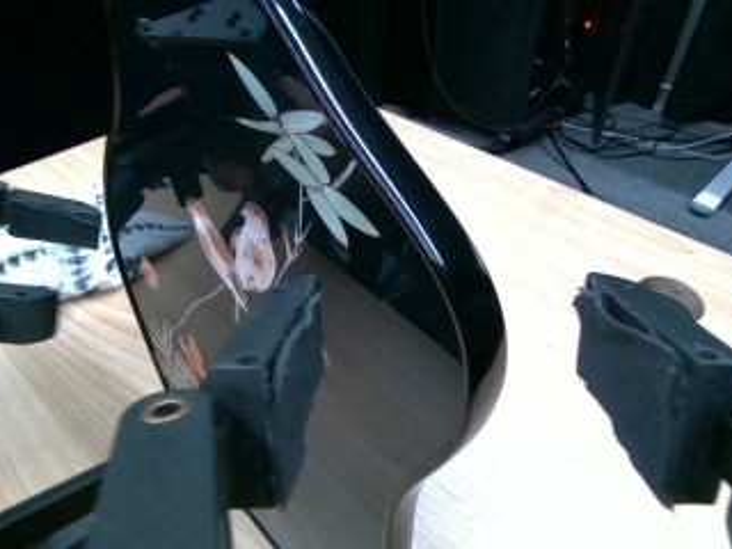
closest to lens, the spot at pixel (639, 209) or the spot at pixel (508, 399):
The spot at pixel (508, 399)
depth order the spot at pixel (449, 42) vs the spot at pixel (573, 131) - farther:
The spot at pixel (573, 131)
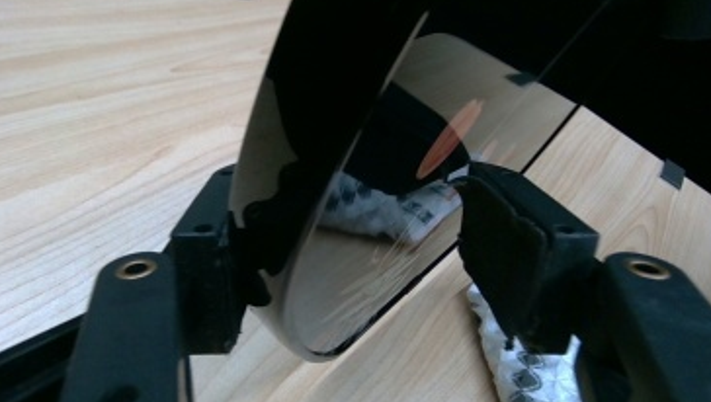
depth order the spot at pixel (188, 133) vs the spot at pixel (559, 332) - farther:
The spot at pixel (188, 133)
